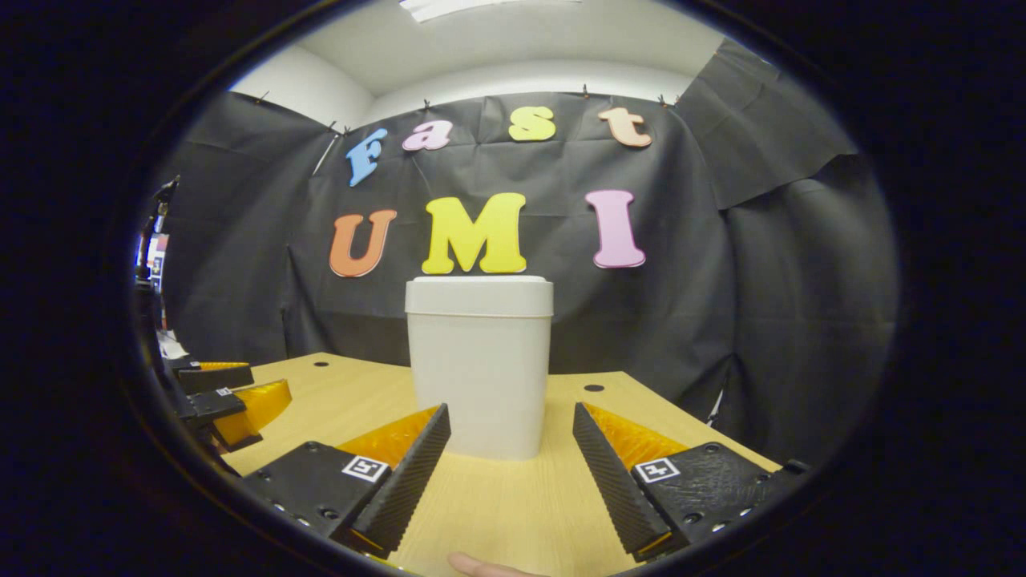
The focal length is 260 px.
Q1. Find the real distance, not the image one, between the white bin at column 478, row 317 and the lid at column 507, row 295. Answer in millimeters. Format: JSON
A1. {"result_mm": 45}

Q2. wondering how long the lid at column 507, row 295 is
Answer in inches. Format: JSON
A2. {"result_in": 7.3}

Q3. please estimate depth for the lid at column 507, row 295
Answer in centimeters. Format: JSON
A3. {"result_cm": 29.2}

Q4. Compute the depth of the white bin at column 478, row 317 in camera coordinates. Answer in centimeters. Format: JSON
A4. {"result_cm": 29.6}

